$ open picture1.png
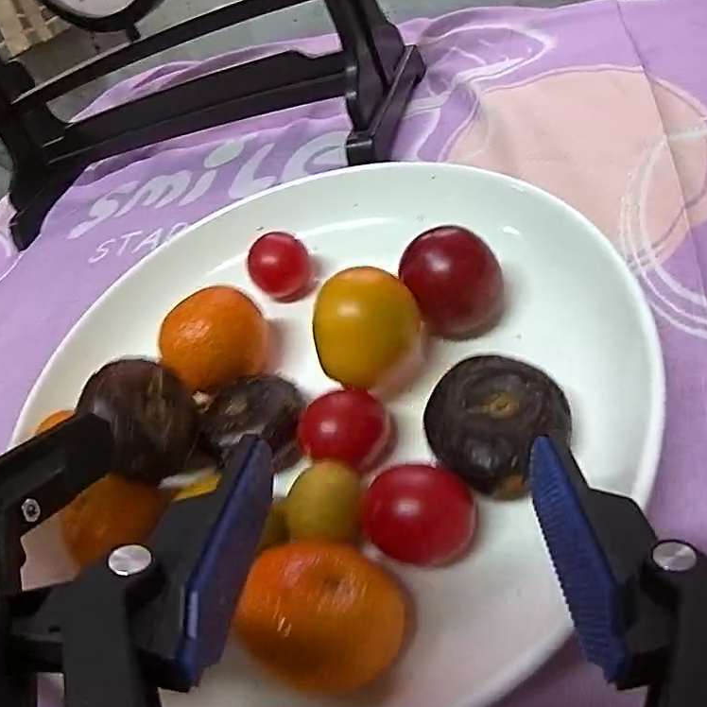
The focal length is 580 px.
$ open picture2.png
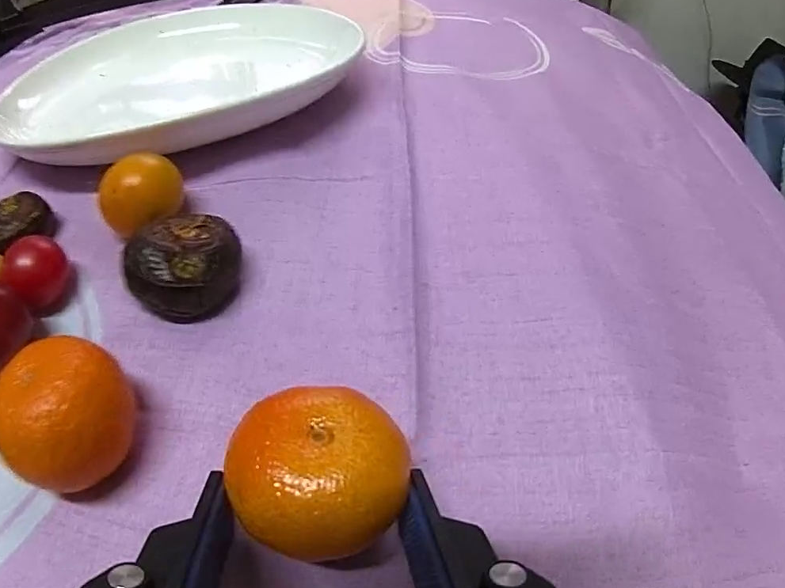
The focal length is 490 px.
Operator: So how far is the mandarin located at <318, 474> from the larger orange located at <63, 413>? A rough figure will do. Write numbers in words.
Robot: three inches
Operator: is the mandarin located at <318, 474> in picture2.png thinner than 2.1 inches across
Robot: yes
